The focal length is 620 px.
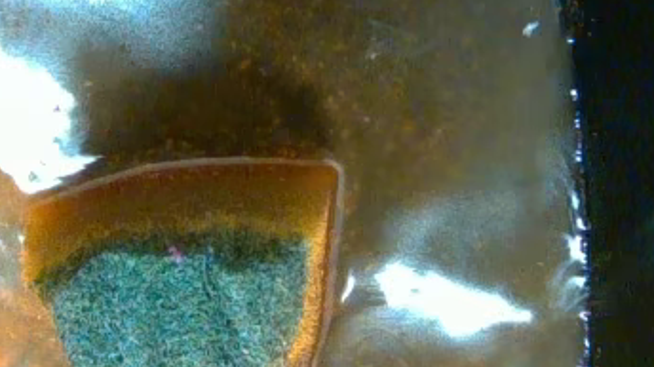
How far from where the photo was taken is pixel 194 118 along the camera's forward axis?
11.1 cm

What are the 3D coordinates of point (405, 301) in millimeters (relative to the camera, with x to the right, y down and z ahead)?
(16, 25, 131)

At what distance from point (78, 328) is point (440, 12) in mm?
80

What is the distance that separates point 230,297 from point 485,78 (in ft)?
0.190

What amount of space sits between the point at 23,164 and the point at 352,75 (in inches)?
2.49

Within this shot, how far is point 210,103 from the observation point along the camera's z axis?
0.361 ft

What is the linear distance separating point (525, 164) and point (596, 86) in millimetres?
18

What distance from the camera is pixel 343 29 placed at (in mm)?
107

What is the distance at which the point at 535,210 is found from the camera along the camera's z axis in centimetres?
12.4

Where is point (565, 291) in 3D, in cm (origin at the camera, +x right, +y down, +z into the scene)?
(4.8, 2.2, 13.2)

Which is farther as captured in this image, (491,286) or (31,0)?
(491,286)

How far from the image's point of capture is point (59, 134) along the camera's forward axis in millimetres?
109

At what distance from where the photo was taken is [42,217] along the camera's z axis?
10.7 cm

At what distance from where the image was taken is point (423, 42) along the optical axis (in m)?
0.110

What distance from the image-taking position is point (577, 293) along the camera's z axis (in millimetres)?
132

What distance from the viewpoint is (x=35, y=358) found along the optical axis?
129mm

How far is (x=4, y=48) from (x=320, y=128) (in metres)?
0.057

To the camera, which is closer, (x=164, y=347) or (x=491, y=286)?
(x=164, y=347)

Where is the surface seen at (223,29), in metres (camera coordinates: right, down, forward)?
(-0.018, -0.026, 0.105)

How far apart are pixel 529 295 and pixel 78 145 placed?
3.73 inches

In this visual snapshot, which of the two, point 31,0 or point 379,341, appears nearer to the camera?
point 31,0
